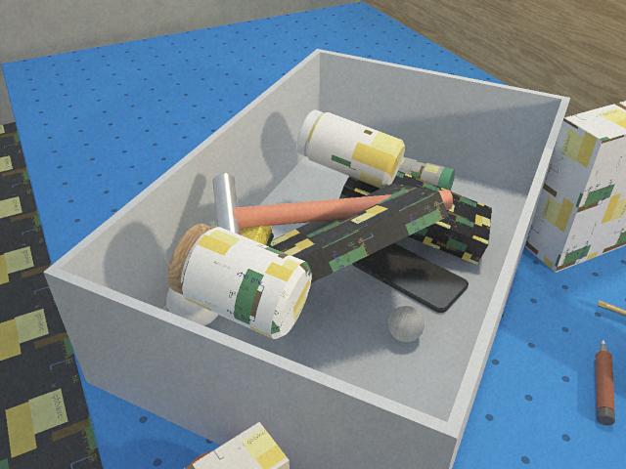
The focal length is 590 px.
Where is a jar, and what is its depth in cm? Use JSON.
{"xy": [240, 279], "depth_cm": 53.6}
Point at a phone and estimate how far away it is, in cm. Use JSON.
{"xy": [414, 277], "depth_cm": 78.9}
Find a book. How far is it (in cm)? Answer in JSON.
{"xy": [363, 230], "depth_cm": 63.2}
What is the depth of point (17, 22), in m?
2.484
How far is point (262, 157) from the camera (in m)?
0.890
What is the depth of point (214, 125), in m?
1.125
